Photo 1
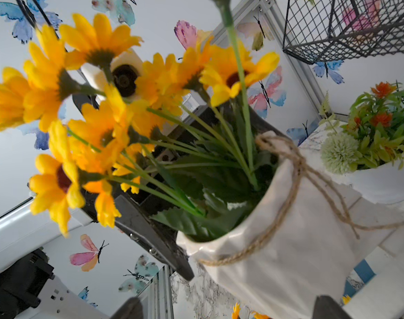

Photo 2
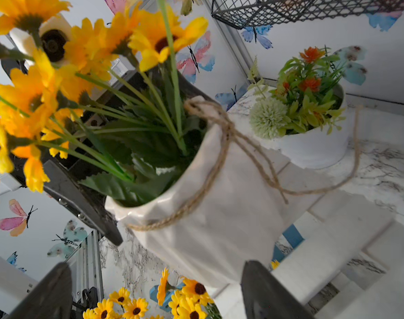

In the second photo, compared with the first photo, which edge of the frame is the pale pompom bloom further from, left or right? right
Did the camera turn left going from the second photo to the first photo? yes
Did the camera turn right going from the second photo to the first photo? no
